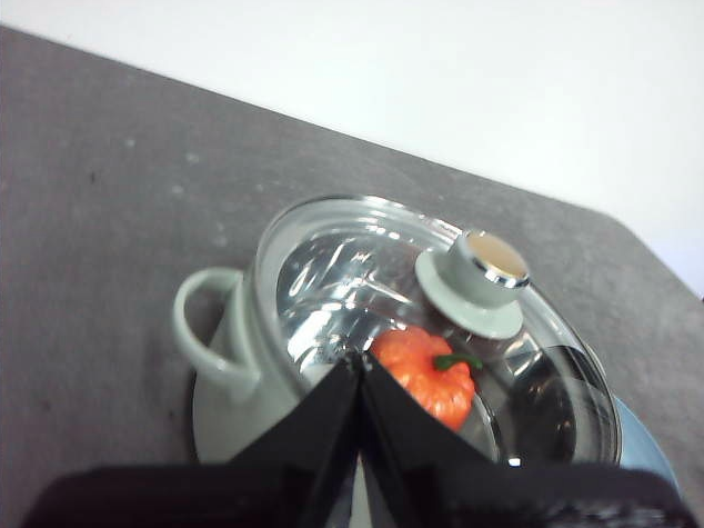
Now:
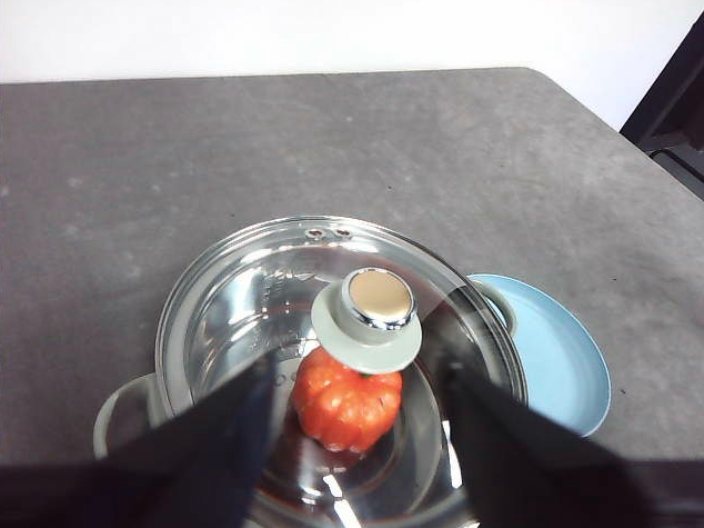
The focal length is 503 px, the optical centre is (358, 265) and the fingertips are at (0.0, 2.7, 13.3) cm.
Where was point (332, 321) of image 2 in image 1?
[437, 278]
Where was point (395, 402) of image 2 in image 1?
[466, 406]
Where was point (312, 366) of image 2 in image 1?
[386, 340]
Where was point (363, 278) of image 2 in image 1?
[481, 239]
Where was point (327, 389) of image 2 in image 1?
[398, 364]
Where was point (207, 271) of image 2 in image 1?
[313, 219]
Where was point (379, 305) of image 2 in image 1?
[494, 260]
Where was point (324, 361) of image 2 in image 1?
[400, 339]
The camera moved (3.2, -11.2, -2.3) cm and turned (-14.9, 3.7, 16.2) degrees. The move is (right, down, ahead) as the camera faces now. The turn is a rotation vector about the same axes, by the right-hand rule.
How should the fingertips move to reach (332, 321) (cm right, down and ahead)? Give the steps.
Same point in image 1: (437, 278)
Lens distortion: small
Without the rotation = (437, 278) rotated by (14.9, -3.7, -16.2) degrees = (388, 128)
Parallax in y = 128 − 321 = -193 px
Pixels from centre = 128 − 265 = -137 px
Depth = (focal length × move down − pixels from centre × move ahead) / parallax = (503 × (-11.2) − (-137) × (-2.3)) / (-193) = (-5633.6 − 315.1) / (-193) = -5948.7 / (-193) = 30.8 cm
Right of the camera = (x − centre x) × depth / focal length = (332 − 358) × 30.8 / 503 = -1.6 cm
Down from the camera = (y − centre y) × depth / focal length = (321 − 265) × 30.8 / 503 = 3.4 cm
From the fingertips = (right, down, depth) − fingertips = (-1.6, 3.4, 30.8) − (0.0, 2.7, 13.3) = (-1.6, 0.7, 17.5) cm
Is that point where the fingertips would close? no
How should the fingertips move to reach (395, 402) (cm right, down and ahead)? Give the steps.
Same point in image 1: (466, 406)
Lens distortion: small
Without the rotation = (466, 406) rotated by (14.9, -3.7, -16.2) degrees = (445, 243)
Parallax in y = 243 − 402 = -159 px
Pixels from centre = 243 − 265 = -22 px
Depth = (focal length × move down − pixels from centre × move ahead) / parallax = (503 × (-11.2) − (-22) × (-2.3)) / (-159) = (-5633.6 − 50.6) / (-159) = -5684.2 / (-159) = 35.7 cm
Right of the camera = (x − centre x) × depth / focal length = (395 − 358) × 35.7 / 503 = 2.6 cm
Down from the camera = (y − centre y) × depth / focal length = (402 − 265) × 35.7 / 503 = 9.7 cm
From the fingertips = (right, down, depth) − fingertips = (2.6, 9.7, 35.7) − (0.0, 2.7, 13.3) = (2.6, 7.0, 22.4) cm
Is that point where the fingertips would close? no
